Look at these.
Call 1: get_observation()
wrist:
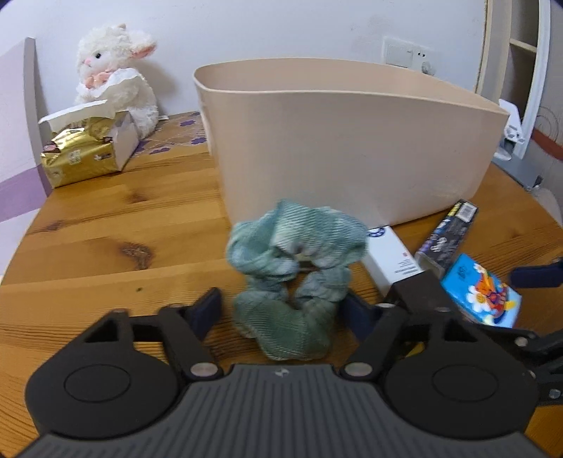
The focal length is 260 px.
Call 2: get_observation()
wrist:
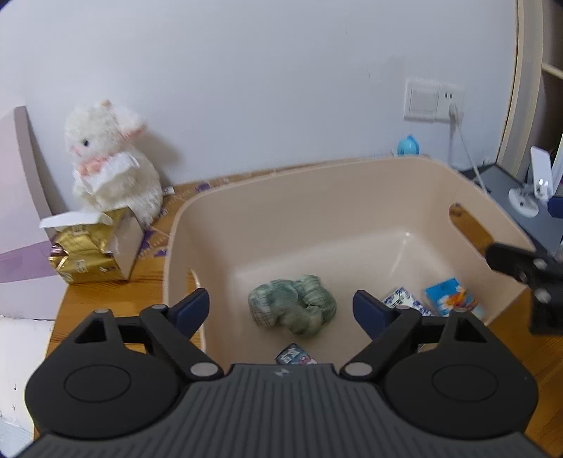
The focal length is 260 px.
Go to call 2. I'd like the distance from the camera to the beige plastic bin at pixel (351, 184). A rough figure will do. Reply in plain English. The distance from the camera to the beige plastic bin at pixel (351, 184) is 28 cm.
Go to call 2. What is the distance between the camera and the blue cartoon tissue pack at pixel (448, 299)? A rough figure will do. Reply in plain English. Seen from the camera, the blue cartoon tissue pack at pixel (448, 299) lies at a depth of 23 cm.
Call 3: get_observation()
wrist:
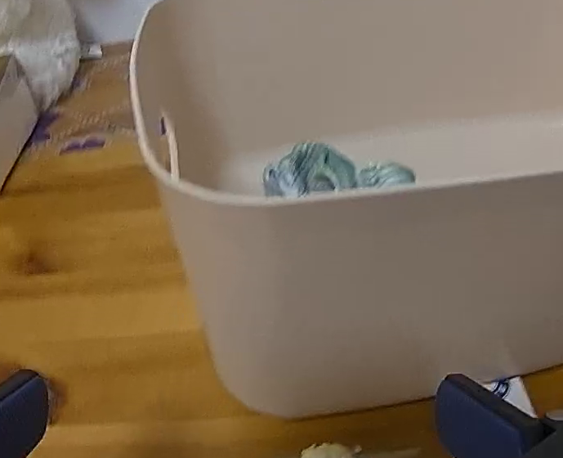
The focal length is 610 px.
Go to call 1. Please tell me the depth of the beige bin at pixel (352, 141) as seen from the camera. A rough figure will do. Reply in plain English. From the lens, the beige bin at pixel (352, 141) is about 13 cm away.
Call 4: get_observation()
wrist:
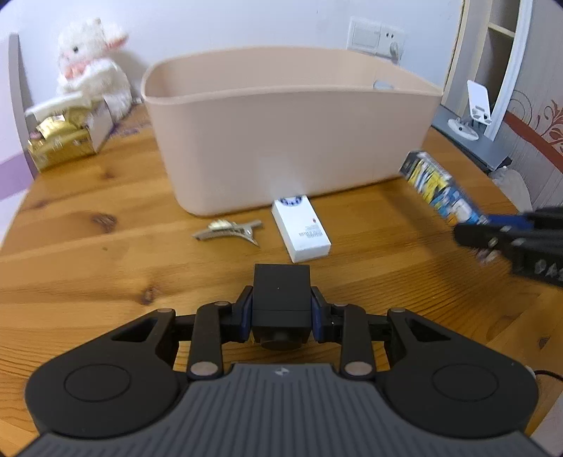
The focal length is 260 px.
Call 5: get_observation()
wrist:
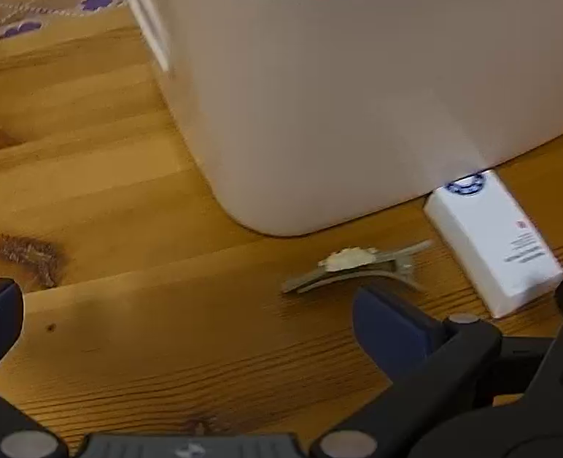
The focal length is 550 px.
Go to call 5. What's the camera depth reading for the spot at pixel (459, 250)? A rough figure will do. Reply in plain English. Measured from the camera, the spot at pixel (459, 250) is 22 cm away.
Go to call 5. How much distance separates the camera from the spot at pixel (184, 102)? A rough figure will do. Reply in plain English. The estimated depth of the spot at pixel (184, 102) from the camera is 21 cm.
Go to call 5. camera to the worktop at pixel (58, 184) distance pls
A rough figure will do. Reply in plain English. Relative to the camera, the worktop at pixel (58, 184) sits at a depth of 25 cm.
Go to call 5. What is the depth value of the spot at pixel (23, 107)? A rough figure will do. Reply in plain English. The camera sees the spot at pixel (23, 107) at a depth of 29 cm.
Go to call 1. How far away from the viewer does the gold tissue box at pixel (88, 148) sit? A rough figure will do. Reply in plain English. Looking through the camera, the gold tissue box at pixel (88, 148) is about 27 cm away.
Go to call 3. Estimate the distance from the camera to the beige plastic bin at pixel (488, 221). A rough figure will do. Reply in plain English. From where the picture was taken, the beige plastic bin at pixel (488, 221) is about 16 cm away.
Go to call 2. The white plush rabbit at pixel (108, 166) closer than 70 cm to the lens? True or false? True
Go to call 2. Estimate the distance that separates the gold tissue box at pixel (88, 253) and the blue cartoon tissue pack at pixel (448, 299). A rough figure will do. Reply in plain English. The vector from the gold tissue box at pixel (88, 253) to the blue cartoon tissue pack at pixel (448, 299) has a length of 46 cm.
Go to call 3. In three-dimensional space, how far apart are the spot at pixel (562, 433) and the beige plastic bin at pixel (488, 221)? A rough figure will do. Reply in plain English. A string stretched from the spot at pixel (562, 433) to the beige plastic bin at pixel (488, 221) would measure 8 cm.
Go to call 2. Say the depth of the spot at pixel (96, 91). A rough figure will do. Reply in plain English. From the lens, the spot at pixel (96, 91) is about 34 cm away.
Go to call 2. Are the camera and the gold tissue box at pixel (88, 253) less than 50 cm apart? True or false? True
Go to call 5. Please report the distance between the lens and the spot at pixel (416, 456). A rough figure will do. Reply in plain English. In camera coordinates, the spot at pixel (416, 456) has a depth of 6 cm.
